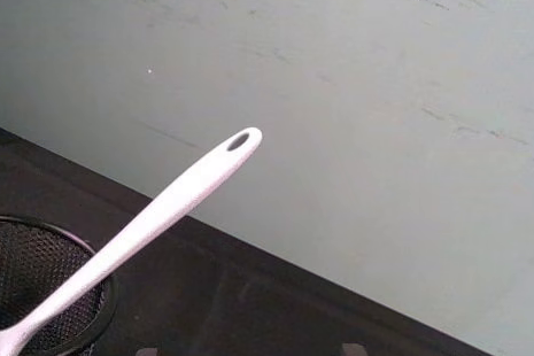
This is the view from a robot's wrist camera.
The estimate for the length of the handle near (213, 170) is 13 cm.
